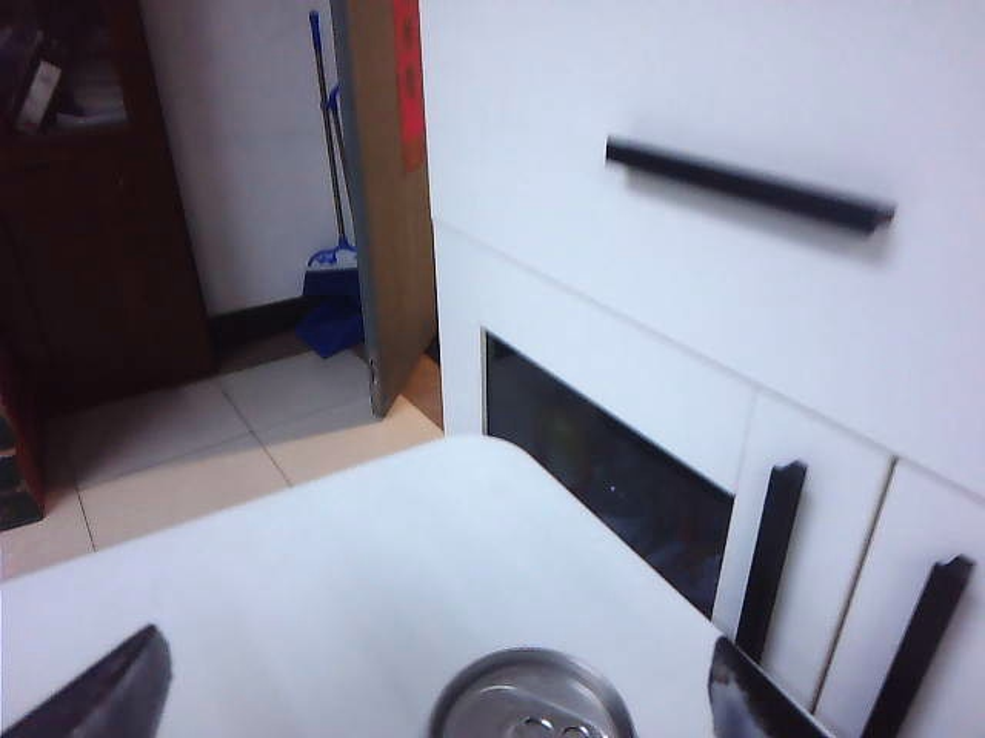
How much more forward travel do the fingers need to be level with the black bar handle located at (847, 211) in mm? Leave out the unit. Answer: 202
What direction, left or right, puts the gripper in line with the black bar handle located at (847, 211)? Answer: right
